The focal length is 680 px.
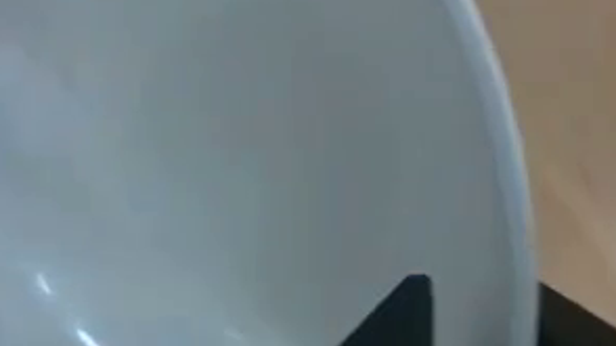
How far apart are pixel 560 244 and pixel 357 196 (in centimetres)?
4.6

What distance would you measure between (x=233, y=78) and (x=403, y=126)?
4.2 cm

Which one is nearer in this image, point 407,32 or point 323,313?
point 407,32

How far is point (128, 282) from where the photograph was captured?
6.54 inches

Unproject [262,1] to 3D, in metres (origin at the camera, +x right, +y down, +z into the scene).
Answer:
(-0.008, -0.034, 0.140)

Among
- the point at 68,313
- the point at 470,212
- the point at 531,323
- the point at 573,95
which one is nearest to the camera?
the point at 531,323

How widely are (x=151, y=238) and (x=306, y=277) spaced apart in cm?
3.9

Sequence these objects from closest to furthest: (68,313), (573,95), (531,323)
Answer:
1. (531,323)
2. (573,95)
3. (68,313)

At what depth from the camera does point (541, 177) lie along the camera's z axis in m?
0.141

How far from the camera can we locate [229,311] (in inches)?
6.27

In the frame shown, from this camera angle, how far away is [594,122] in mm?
133

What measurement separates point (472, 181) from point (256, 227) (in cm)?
5.9

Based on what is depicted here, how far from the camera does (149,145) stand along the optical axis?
16.2 cm

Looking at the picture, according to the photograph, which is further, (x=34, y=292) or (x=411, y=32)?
(x=34, y=292)

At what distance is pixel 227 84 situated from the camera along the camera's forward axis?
0.494ft

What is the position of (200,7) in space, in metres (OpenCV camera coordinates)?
(-0.022, -0.034, 0.148)

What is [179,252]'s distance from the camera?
163 millimetres

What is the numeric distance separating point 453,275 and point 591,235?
0.044 m

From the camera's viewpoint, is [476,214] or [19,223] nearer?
[476,214]

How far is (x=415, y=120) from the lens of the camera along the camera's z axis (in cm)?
12.3

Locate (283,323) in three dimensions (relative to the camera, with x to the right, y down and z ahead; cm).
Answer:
(-0.5, 3.4, 15.4)

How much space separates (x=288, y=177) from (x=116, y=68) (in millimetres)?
46

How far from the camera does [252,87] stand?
0.148m
